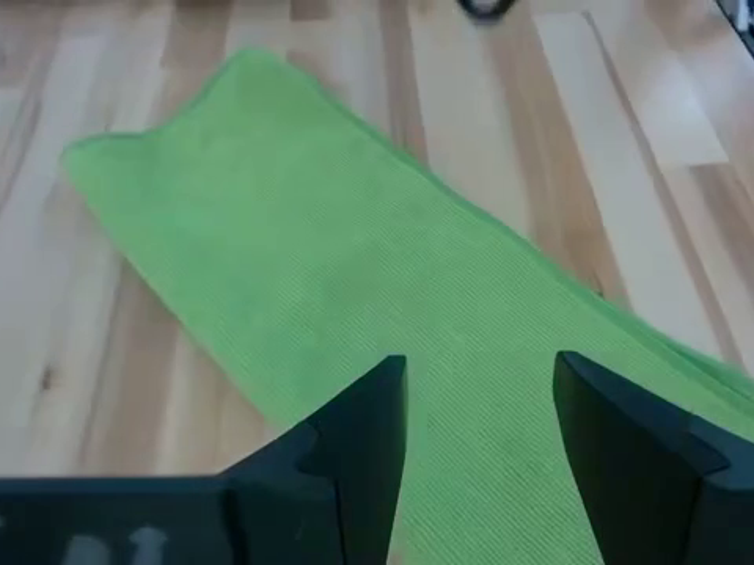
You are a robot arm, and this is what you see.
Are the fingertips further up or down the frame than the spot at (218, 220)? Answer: down
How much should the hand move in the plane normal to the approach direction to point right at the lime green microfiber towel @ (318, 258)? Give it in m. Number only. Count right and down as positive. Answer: -0.070, 0.021
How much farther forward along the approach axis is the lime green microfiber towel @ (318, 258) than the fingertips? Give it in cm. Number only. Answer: 15.8
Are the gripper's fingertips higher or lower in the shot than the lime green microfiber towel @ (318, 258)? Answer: lower
